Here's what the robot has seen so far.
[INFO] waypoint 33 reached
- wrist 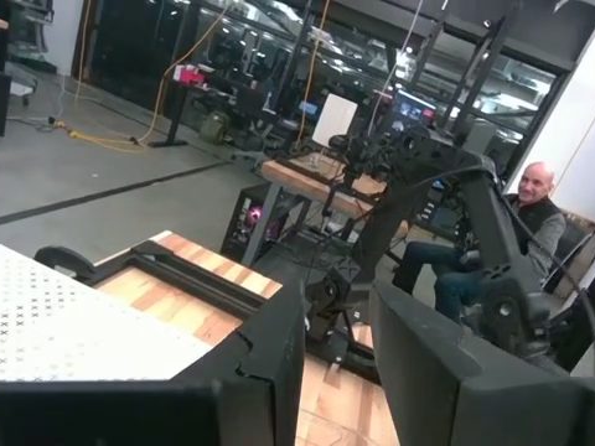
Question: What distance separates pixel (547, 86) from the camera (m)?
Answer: 3.83m

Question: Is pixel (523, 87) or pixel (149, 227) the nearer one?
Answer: Pixel (149, 227)

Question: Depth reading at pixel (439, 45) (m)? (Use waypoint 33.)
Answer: 3.94m

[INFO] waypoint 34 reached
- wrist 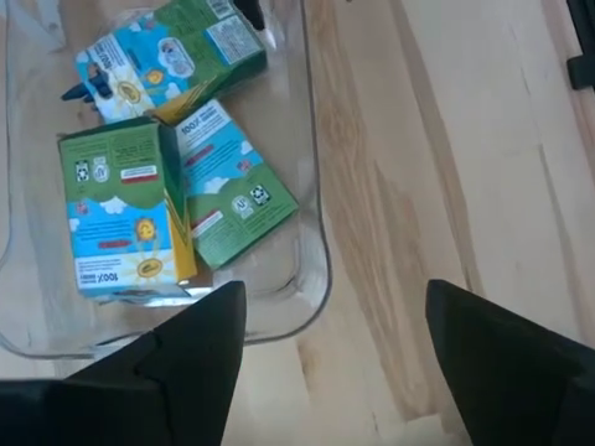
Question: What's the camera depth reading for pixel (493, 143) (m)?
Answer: 0.31m

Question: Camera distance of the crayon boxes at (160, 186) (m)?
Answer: 0.24m

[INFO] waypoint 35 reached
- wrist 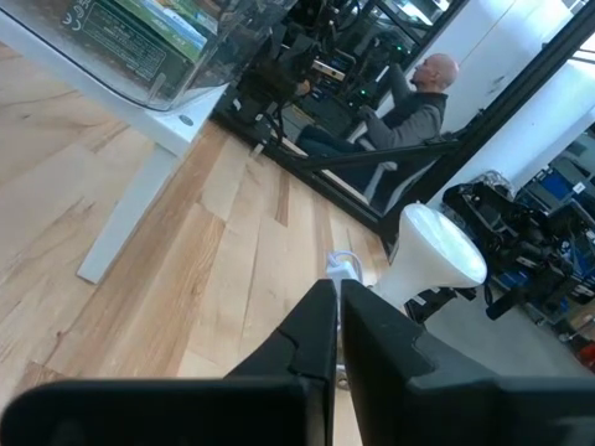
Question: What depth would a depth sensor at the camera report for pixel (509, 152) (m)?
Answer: 3.68m

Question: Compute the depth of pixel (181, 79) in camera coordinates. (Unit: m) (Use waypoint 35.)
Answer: 0.22m

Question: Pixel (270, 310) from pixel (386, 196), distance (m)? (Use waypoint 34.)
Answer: 0.12m

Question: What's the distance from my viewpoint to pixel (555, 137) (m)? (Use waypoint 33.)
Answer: 3.80m

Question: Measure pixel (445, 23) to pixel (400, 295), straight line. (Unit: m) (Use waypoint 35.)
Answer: 3.83m

